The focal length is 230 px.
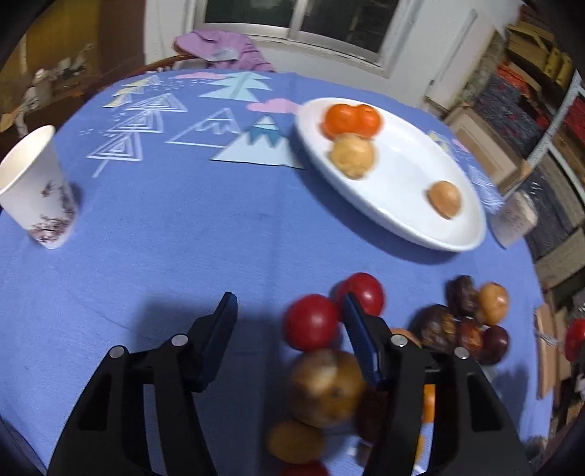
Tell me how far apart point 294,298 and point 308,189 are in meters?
0.10

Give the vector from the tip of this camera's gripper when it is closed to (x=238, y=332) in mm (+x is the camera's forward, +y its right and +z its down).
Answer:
(-9, -29, 18)

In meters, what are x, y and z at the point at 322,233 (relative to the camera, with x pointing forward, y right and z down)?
(0.173, 0.026, -0.006)

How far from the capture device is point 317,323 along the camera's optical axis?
0.353 ft

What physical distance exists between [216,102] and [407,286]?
0.31 m

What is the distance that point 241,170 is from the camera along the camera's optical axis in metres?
0.19

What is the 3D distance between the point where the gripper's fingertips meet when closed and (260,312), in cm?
1.9

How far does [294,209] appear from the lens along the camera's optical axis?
179 millimetres

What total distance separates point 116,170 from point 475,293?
14.34 inches

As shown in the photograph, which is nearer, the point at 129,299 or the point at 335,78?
the point at 129,299

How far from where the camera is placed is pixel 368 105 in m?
0.24

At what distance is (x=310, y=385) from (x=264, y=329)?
47mm

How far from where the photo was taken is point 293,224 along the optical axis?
0.17m

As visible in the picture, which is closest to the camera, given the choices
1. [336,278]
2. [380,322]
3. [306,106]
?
[380,322]

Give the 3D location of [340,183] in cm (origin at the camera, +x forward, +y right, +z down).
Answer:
(16.0, 3.8, -4.3)

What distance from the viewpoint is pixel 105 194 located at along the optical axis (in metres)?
0.15

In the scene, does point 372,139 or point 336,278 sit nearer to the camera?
point 336,278

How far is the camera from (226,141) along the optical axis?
0.697 feet

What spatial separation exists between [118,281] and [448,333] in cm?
23.6

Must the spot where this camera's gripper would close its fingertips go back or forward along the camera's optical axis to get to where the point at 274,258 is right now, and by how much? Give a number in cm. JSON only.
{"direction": "forward", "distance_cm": 2.2}

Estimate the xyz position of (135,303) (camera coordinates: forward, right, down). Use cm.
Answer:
(11.4, -9.7, 3.9)

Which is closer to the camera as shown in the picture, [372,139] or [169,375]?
[169,375]

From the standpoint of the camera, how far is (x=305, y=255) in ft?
0.52

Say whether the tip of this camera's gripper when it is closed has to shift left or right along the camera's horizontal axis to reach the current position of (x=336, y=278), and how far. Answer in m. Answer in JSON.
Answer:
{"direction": "right", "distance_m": 0.034}

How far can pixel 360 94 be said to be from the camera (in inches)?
15.06

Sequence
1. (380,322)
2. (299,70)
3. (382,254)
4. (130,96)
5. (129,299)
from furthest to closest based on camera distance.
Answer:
(299,70) > (130,96) > (382,254) > (129,299) > (380,322)

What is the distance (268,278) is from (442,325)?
13.0 centimetres
